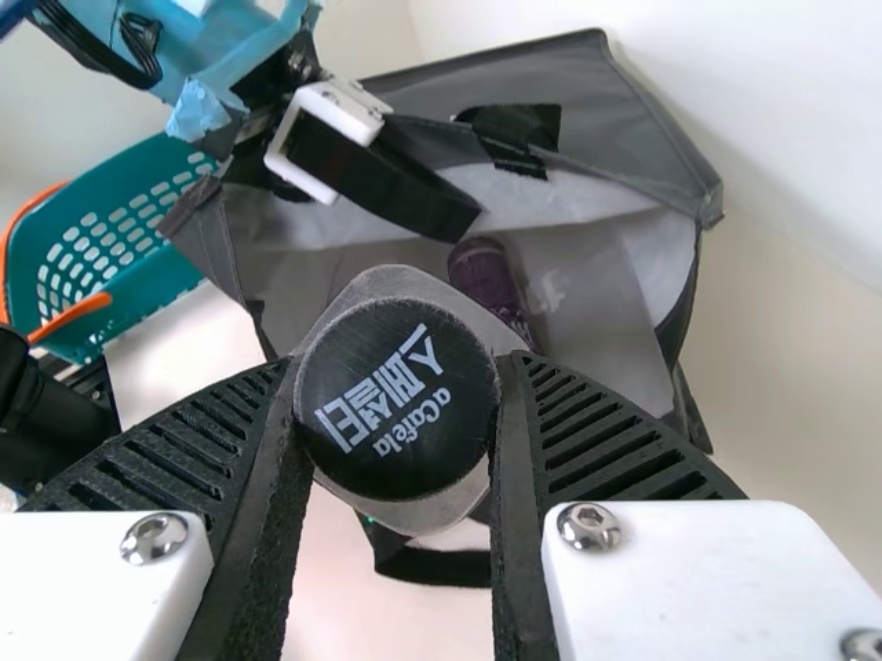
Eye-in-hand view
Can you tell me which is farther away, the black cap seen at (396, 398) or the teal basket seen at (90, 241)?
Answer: The teal basket
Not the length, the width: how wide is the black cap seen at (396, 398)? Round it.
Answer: Roughly 4cm
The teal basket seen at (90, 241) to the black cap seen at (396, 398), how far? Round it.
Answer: Roughly 80cm
